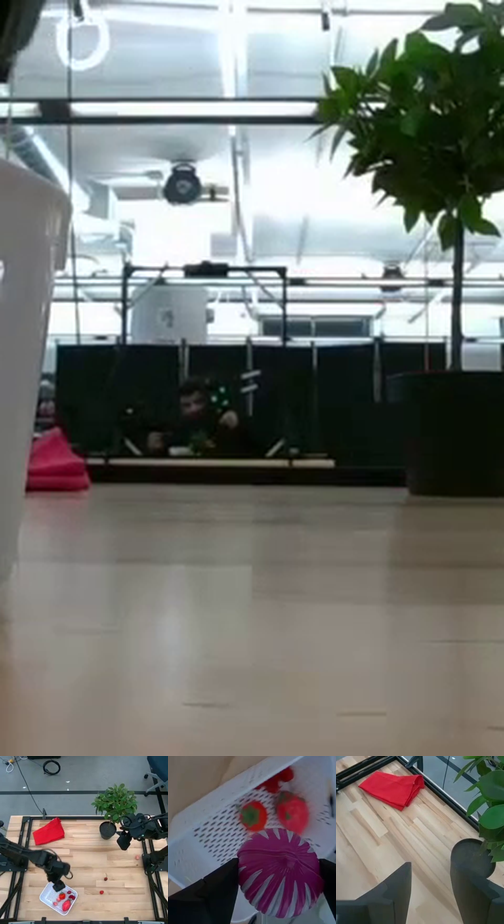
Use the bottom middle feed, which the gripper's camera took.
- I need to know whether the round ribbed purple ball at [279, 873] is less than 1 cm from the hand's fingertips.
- nope
